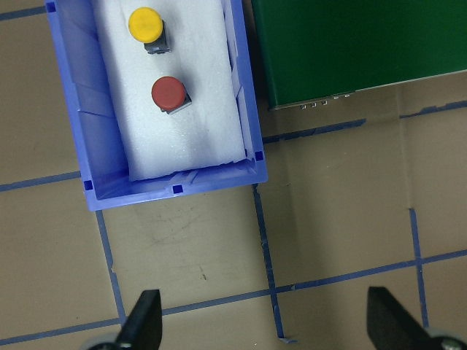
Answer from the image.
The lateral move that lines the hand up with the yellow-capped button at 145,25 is 12 cm to the left.
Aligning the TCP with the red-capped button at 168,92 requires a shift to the left.
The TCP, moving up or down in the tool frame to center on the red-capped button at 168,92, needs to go 13 cm up.
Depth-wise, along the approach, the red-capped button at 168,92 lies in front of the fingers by 25 cm.
